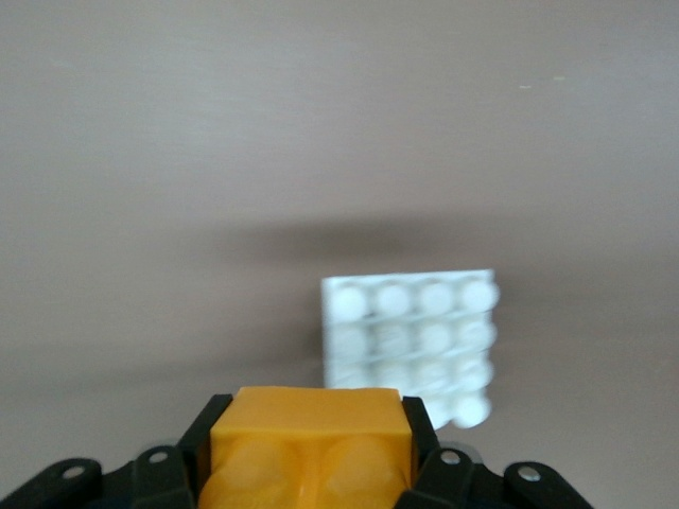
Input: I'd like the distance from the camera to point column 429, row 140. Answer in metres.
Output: Looks like 0.296m.
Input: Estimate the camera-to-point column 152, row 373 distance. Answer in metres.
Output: It's 0.309m away.
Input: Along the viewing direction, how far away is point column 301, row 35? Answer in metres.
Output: The camera is 0.271m from point column 301, row 35.
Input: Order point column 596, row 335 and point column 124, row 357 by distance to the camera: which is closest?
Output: Pretty sure it's point column 124, row 357.
